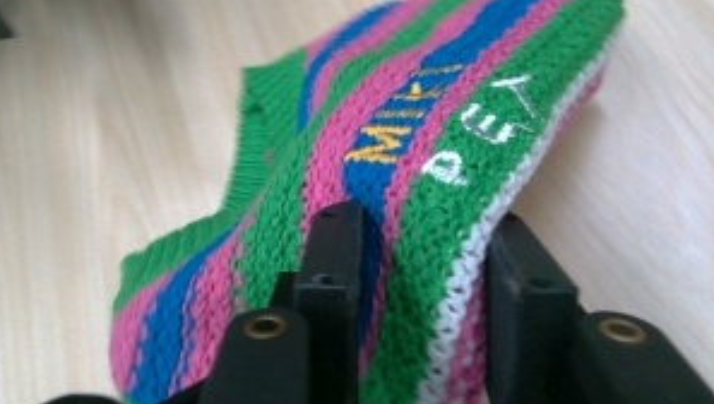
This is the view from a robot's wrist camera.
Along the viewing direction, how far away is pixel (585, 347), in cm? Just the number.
6.7
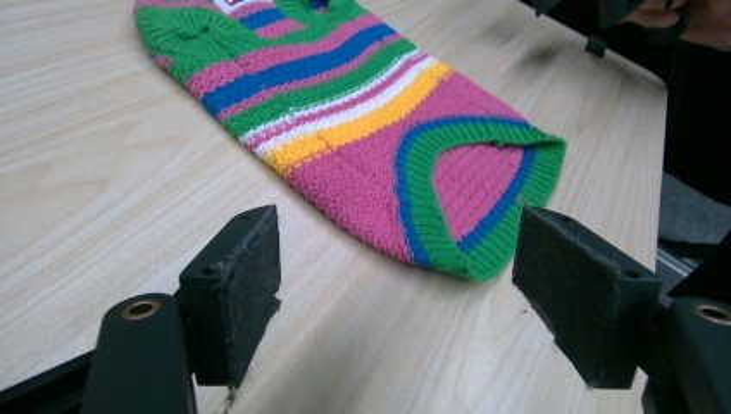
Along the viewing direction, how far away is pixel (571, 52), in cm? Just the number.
37.1
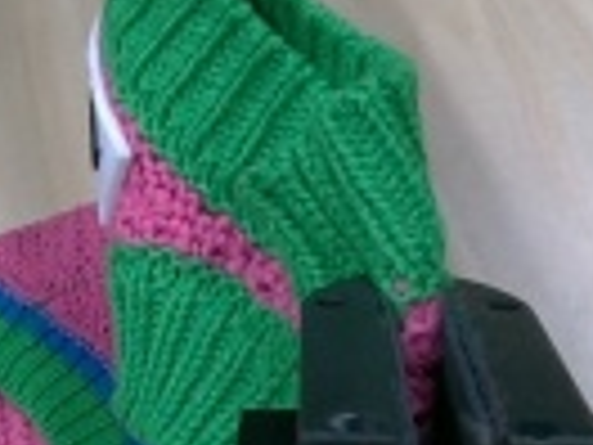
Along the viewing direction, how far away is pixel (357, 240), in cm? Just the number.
12.5
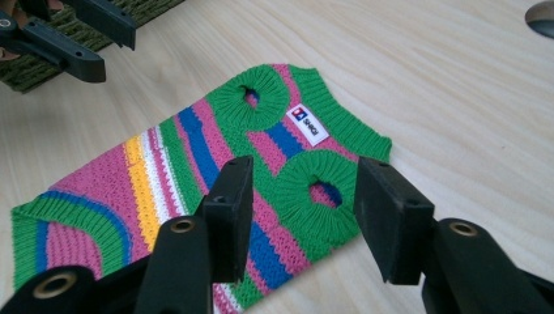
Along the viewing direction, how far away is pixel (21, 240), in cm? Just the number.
21.0
